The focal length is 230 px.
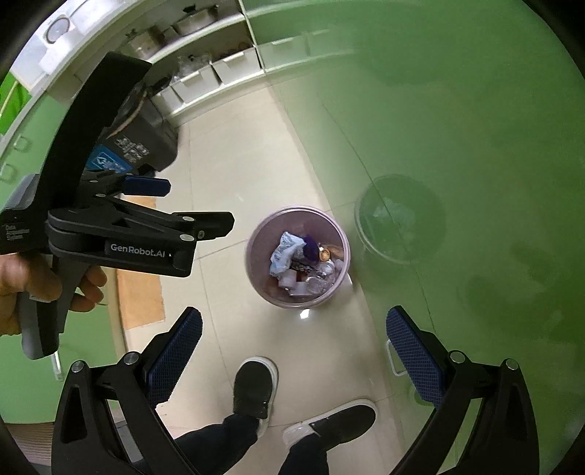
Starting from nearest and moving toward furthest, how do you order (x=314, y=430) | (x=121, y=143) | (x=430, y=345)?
1. (x=430, y=345)
2. (x=314, y=430)
3. (x=121, y=143)

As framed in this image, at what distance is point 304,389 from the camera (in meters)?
0.52

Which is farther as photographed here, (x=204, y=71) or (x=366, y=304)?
(x=204, y=71)

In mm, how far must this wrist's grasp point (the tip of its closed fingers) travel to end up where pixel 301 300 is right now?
409

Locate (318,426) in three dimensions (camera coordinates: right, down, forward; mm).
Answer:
(60, 471, 450)

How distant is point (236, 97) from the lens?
0.88m

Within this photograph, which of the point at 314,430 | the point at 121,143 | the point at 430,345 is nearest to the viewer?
the point at 430,345

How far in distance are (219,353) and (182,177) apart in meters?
0.66

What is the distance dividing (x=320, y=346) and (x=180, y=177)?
0.79m

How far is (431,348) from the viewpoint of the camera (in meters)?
0.07

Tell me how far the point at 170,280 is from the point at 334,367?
0.58 m

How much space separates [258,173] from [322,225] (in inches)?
14.38

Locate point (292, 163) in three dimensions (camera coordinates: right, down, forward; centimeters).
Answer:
(-0.9, -27.6, 70.7)

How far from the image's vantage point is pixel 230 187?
72.3 cm

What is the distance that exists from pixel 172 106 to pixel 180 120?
8.9 cm

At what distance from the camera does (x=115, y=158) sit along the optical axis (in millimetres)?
640

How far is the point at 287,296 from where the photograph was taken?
0.52 m

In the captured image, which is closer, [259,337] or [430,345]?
[430,345]

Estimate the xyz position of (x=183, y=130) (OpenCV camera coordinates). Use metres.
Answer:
(-0.538, -0.563, 0.875)

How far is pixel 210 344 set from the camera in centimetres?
58.7

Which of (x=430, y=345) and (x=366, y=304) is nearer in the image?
(x=430, y=345)

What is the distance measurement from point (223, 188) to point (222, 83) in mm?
585

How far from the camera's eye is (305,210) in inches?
17.60

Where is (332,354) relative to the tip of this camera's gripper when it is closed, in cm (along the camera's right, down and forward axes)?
(9.5, 24.4, 40.5)

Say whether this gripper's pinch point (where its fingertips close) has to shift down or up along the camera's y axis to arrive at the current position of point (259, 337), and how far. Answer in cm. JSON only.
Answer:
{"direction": "down", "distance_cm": 21.0}

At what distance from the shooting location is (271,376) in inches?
19.87

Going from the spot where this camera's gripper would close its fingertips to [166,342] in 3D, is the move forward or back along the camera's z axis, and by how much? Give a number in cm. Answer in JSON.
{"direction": "back", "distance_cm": 5.9}
